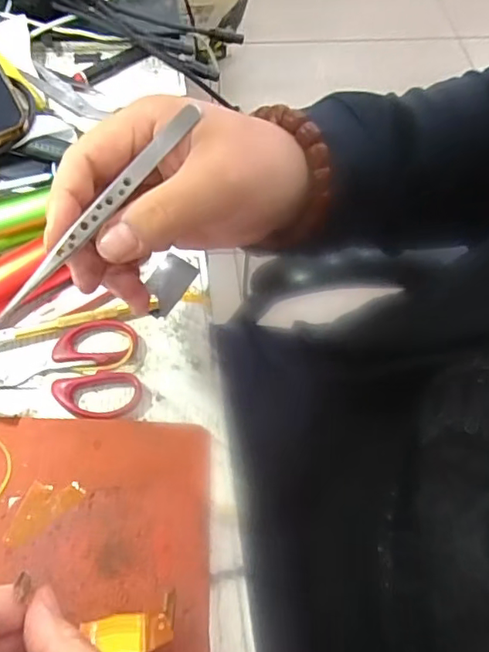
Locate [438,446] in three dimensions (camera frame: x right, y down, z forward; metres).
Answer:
(0.096, 0.061, 0.303)

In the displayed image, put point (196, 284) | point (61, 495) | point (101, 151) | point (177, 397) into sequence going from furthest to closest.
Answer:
1. point (196, 284)
2. point (177, 397)
3. point (61, 495)
4. point (101, 151)

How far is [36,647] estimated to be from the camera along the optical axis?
0.687 feet

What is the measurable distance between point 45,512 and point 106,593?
0.050m

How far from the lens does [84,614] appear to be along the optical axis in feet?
0.845

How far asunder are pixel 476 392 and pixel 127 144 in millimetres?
204

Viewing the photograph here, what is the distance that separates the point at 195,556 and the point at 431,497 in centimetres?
12.1

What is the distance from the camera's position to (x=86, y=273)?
0.265m

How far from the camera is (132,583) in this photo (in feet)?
0.875

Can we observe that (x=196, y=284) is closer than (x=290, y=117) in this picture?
No

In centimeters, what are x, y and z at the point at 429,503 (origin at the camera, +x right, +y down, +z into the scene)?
(9.0, 8.8, 29.6)

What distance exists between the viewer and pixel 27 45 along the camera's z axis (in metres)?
0.481

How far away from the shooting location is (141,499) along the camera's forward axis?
287 mm

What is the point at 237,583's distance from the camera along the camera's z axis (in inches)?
11.98

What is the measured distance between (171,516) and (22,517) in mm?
75

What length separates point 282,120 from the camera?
298mm

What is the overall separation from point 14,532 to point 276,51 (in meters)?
1.945

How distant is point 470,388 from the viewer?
29.4cm

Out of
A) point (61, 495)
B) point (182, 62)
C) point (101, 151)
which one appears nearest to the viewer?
point (101, 151)

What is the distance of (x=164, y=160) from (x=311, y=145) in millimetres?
77

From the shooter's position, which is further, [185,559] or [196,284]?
[196,284]

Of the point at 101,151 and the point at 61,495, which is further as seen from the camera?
the point at 61,495

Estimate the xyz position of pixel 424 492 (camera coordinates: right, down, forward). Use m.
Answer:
(0.089, 0.084, 0.301)
